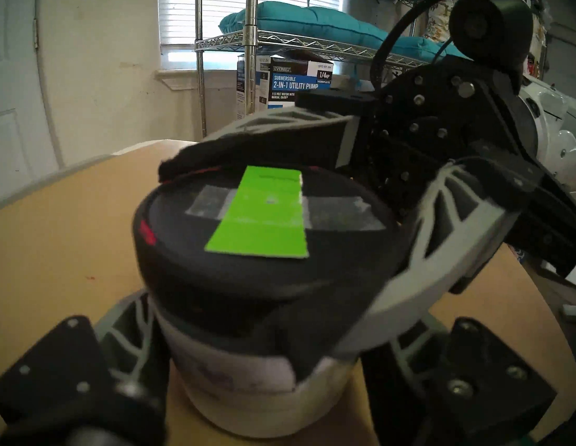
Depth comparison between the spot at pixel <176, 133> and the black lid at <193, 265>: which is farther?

the spot at pixel <176, 133>

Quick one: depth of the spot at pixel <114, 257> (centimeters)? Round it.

roughly 15 centimeters

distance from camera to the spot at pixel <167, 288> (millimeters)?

roughly 52 millimeters

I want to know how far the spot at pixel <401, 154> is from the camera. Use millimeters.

roughly 120 millimeters

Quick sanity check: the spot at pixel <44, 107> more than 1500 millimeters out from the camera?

no

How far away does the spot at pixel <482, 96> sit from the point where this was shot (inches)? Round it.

roughly 3 inches

